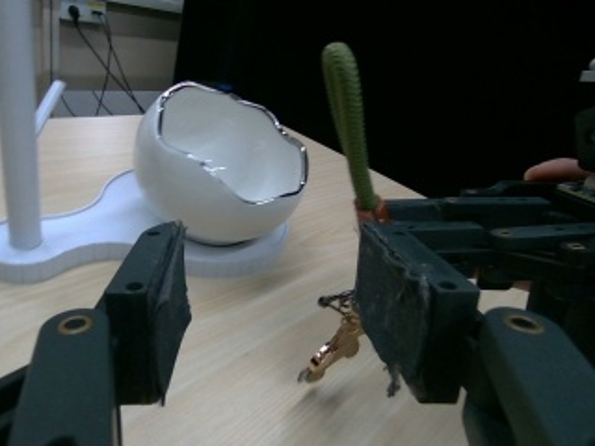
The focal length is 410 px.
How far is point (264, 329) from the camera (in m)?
0.27
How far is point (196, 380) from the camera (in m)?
0.22
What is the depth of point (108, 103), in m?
1.85
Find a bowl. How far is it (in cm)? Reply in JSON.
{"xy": [251, 181], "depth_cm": 35.7}
